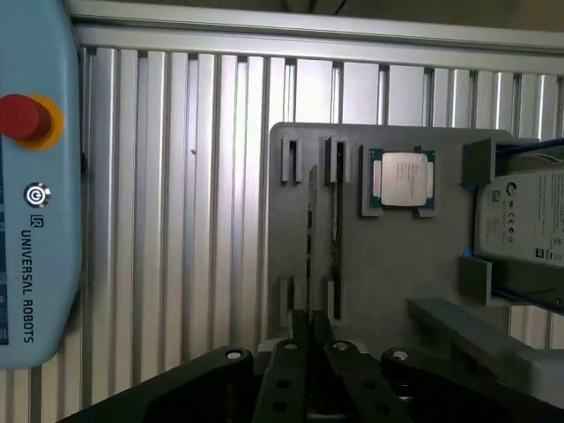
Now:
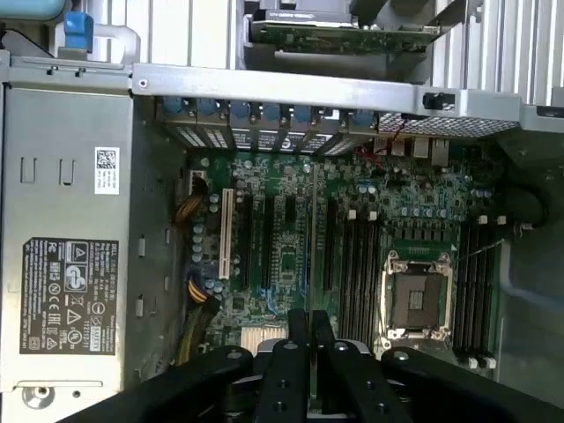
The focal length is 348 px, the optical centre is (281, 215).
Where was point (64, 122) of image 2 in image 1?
out of view
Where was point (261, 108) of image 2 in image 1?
out of view
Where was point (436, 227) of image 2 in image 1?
out of view
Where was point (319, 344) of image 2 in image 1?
on the gripper
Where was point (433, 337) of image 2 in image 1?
out of view
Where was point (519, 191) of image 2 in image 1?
out of view
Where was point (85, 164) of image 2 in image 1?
out of view
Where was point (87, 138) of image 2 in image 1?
out of view
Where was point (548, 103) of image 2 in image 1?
out of view
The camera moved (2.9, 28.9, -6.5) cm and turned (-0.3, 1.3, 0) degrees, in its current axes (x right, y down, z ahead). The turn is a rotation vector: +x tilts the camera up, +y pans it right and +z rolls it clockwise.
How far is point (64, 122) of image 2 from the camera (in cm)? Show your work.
In image 1: out of view, so can't triangulate
Depth by eye ≈ 18.7 cm
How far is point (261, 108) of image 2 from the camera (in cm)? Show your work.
In image 1: out of view, so can't triangulate
Depth by eye ≈ 22.7 cm
